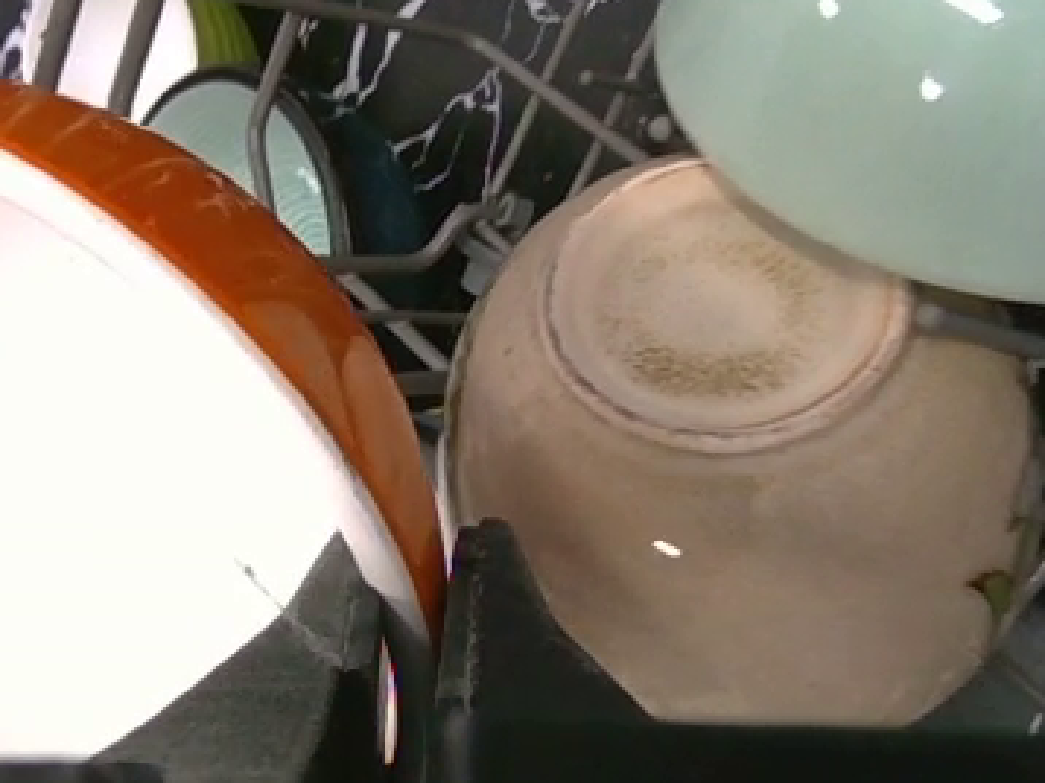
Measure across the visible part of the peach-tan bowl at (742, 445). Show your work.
Physical size ≈ 10.2 cm
Opposite edges: (474, 319), (994, 627)
Size in the image = √((994 − 474)² + (627 − 319)²) = 604 px
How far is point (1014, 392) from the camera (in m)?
0.206
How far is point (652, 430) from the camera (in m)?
0.193
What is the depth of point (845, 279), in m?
0.203
